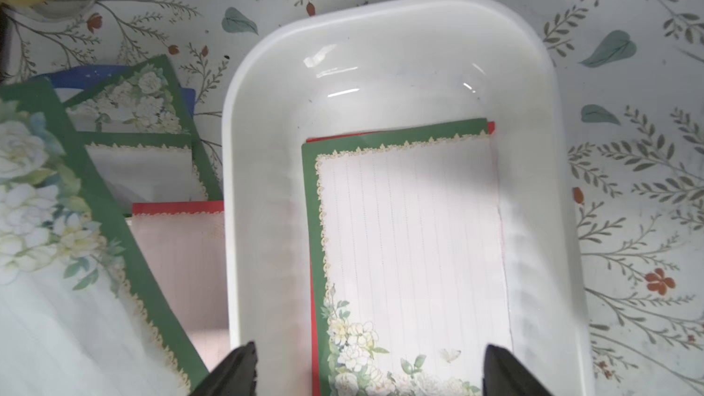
Prompt: Which way should the wrist camera pan, right or left, to bring the storage box near 236,220 to the middle of the image?
(A) right
(B) left
Response: B

Prompt: Swinging the camera left or right: which one points it more at the storage box near 236,220?
(A) left
(B) right
Response: A

